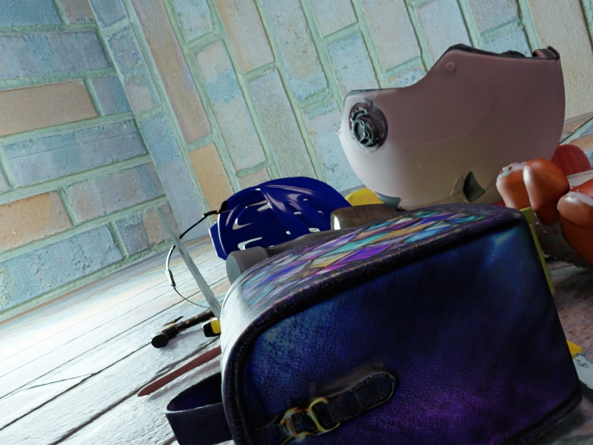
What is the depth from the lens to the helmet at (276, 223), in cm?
102.1
